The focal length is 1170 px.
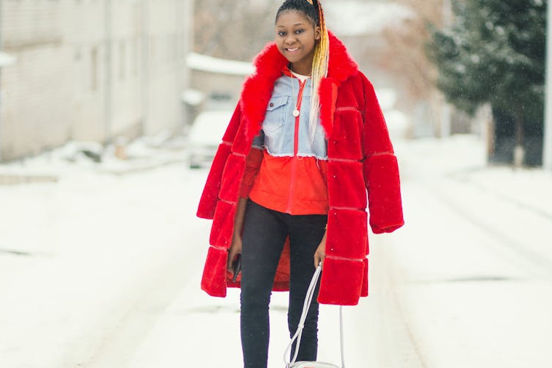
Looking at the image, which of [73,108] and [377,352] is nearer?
[377,352]

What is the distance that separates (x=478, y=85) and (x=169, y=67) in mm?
25634

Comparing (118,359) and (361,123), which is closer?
(361,123)

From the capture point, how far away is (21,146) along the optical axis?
92.2 ft

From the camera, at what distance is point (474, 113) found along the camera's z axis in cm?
2980

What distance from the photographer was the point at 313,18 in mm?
4746

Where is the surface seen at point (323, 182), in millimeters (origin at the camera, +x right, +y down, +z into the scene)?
(193, -7, 4772)

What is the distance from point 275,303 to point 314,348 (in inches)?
145

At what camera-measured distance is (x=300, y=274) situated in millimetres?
4874

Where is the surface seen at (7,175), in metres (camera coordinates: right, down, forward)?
(-4.06, -0.13, 17.73)

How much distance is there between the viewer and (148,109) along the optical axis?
45041 millimetres

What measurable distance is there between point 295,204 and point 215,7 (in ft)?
229

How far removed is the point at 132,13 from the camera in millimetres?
42530

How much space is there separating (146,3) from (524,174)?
23634 mm

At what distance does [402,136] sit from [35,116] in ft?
121

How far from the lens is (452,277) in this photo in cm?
1012

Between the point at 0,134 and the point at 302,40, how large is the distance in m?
22.3

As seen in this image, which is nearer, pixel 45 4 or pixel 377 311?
pixel 377 311

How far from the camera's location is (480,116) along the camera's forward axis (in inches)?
1573

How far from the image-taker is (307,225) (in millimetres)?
4773

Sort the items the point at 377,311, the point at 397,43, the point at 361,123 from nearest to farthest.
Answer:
the point at 361,123 < the point at 377,311 < the point at 397,43

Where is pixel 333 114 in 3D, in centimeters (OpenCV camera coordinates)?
(23, -28, 472)

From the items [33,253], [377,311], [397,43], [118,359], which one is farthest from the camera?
[397,43]
